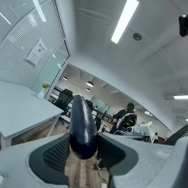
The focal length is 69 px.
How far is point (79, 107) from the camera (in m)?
0.117
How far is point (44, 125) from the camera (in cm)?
175.9
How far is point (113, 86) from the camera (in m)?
2.796
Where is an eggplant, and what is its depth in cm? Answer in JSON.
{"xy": [82, 124], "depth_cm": 10.1}
